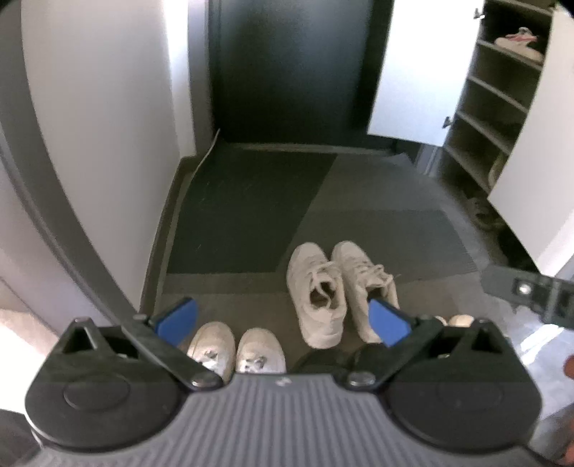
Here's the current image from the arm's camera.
> What would you say the width of the white sneaker at (314,278) is (centimetres)? A rough figure will do. Leave out the unit.
12
> Estimate how far from the lens the shoe rack at (481,127) is. Report lengths in centimetres. A rough figure will do. Leave out the unit.
75
> Checking: how far is the shoe rack at (481,127) from the white sneaker at (314,278) (centimetres)? A rough figure will do. Leave out the unit.
88
